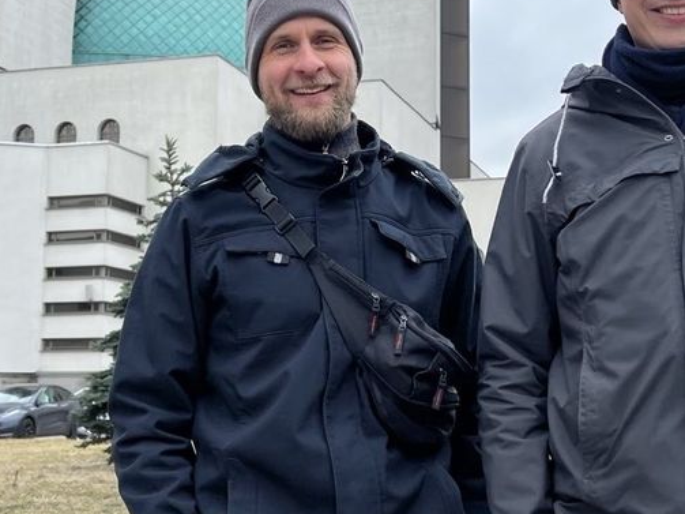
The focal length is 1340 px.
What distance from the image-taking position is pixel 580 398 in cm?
259

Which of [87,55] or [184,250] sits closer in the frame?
[184,250]

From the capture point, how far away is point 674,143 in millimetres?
2661

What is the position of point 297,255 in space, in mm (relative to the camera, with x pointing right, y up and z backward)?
(-98, 4, -2925)

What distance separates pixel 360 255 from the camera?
2.96 m

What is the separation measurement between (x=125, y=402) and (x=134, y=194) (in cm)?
4224

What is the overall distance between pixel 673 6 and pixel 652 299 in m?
0.65

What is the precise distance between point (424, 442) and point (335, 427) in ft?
0.68

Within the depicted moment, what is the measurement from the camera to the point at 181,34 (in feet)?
177

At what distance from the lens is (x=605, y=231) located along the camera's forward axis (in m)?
2.64

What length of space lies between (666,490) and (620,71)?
87 centimetres

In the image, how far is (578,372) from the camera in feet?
8.69

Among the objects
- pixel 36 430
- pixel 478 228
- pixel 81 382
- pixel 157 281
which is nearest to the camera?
pixel 157 281

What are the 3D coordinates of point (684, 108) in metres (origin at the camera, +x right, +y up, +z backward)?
(0.71, 0.31, -2.77)

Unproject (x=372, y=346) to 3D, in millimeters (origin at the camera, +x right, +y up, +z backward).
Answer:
(63, -187, -2829)

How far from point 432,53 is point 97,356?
19334 millimetres

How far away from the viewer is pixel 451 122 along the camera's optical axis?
56657 millimetres

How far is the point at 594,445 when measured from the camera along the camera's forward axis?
2.55m

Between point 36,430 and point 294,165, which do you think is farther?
point 36,430

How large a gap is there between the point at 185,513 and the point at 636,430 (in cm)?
94

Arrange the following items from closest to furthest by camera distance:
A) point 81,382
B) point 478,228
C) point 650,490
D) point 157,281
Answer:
point 650,490
point 157,281
point 81,382
point 478,228

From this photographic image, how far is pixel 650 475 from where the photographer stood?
2.50m

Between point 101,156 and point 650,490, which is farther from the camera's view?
point 101,156
